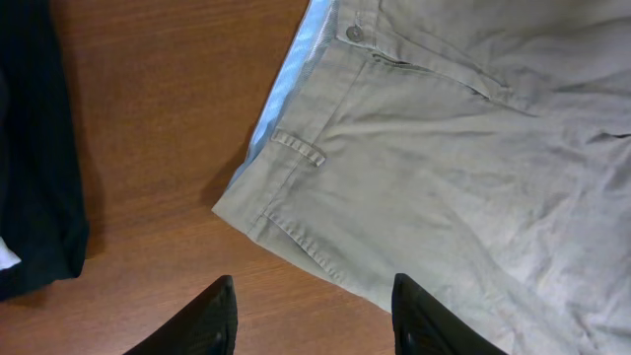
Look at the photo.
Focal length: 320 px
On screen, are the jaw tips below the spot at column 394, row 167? Yes.
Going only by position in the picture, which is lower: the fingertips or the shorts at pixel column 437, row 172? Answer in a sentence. In the picture, the fingertips appear lower than the shorts at pixel column 437, row 172.
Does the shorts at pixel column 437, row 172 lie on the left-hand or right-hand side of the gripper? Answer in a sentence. With respect to the fingers, the shorts at pixel column 437, row 172 are located on the right.
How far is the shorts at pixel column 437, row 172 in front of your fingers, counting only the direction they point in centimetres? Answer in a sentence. Moving straight along its axis, the tool tip reaches the level of the shorts at pixel column 437, row 172 after 20.2 cm.
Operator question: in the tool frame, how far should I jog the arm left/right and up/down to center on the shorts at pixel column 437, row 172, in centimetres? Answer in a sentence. In the gripper's frame, pointing the fingers straight at the shorts at pixel column 437, row 172 calls for a shift of 11.3 cm right and 5.6 cm down.
